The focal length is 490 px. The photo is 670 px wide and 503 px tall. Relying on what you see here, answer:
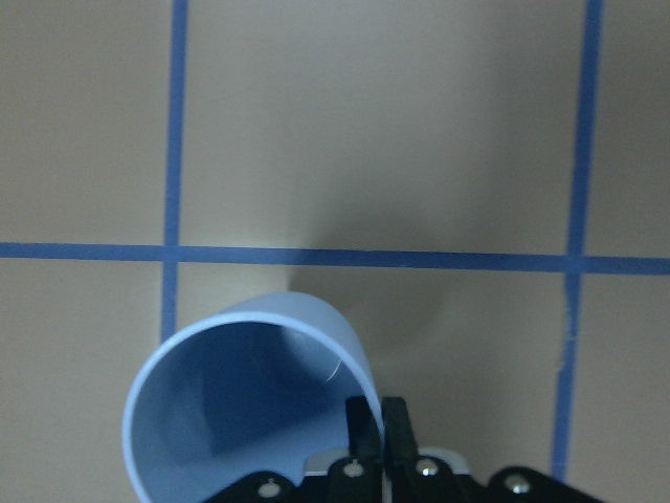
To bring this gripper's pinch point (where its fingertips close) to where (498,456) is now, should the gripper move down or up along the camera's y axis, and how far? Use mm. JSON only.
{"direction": "down", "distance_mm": 60}

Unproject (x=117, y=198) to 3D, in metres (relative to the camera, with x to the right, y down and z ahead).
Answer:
(-0.133, -0.033, 0.293)

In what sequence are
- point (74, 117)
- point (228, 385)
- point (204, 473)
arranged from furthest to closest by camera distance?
1. point (74, 117)
2. point (228, 385)
3. point (204, 473)

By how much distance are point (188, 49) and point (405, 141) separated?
0.138 m

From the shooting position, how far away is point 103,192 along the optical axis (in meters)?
0.294

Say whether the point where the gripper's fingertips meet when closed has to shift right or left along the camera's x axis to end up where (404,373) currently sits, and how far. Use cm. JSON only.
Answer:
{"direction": "right", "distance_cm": 2.7}

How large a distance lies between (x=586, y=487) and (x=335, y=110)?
26.0 centimetres

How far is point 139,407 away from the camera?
0.152 metres

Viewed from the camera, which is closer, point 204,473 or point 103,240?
point 204,473

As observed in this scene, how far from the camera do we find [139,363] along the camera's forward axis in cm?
29.9

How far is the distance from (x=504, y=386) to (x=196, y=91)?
0.248m

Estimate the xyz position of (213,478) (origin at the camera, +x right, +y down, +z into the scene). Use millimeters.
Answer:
(-45, 82, 176)

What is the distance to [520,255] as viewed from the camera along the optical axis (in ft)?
0.898

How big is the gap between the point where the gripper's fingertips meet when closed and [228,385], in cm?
9.2

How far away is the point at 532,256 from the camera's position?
273mm

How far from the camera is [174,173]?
289 millimetres

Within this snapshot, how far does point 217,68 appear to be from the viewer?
0.929 feet

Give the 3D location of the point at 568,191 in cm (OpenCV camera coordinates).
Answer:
(12.8, -3.4, 26.9)

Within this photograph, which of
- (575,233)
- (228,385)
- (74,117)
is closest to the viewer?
(228,385)

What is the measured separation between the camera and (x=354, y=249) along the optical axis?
0.926 feet

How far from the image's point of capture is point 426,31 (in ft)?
0.893

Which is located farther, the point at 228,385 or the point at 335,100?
the point at 335,100

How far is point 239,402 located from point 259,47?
0.196m

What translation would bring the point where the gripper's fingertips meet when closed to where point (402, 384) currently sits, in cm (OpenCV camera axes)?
(2.5, 1.9, 12.4)

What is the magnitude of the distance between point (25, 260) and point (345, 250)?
20.0 cm

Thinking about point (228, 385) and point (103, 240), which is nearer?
point (228, 385)

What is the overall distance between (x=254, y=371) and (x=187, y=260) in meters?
0.082
